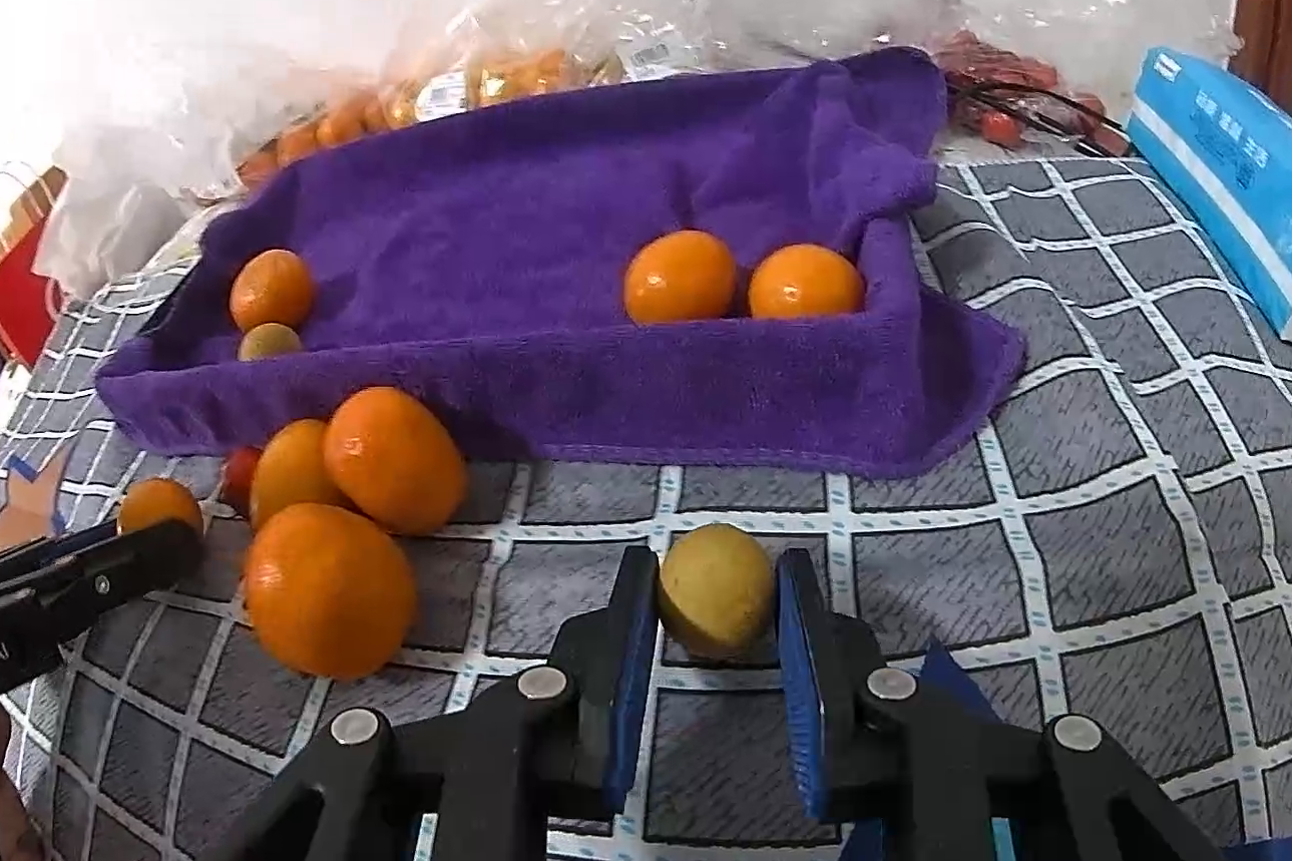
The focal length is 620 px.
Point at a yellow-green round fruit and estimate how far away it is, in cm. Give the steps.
Location: (713, 571)
Edges: (716, 523), (716, 658)
Span in pixels = 658 - 523 = 135 px
True span ≈ 2.5 cm
Depth = focal length × true span / span in pixels = 620 × 2.5 / 135 = 11.5 cm
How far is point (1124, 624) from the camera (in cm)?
10.7
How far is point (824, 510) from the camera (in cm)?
14.5
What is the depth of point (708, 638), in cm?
10.4
